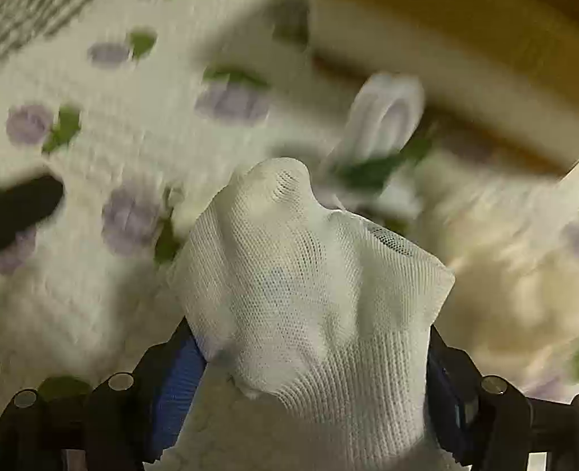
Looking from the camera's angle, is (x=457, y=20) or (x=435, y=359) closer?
(x=435, y=359)

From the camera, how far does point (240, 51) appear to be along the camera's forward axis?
0.245 meters

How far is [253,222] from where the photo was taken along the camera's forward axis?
0.097 metres

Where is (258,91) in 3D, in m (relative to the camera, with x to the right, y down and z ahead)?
(-0.022, -0.098, 0.228)

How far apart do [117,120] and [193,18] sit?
12.2 cm

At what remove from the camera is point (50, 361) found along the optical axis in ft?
0.473

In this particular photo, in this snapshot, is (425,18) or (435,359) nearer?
(435,359)

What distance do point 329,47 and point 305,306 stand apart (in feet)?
0.609

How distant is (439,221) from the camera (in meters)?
0.153

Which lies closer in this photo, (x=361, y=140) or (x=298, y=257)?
(x=298, y=257)

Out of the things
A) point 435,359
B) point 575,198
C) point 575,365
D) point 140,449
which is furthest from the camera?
point 575,198

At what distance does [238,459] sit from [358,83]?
0.761 feet

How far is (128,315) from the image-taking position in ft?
0.532

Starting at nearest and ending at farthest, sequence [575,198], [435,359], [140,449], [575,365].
[140,449] → [435,359] → [575,365] → [575,198]

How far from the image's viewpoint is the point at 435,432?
7.5 centimetres

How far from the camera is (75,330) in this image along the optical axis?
0.154 m

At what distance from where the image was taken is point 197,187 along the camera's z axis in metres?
0.192

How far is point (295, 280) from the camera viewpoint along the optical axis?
0.300 feet

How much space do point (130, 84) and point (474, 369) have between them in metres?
0.268

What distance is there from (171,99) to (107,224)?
0.319 ft

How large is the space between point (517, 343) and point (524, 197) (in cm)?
11.6

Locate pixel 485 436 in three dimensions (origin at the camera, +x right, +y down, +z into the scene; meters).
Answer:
(0.042, 0.045, 0.060)

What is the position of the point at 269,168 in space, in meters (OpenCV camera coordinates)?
(-0.006, -0.020, 0.107)
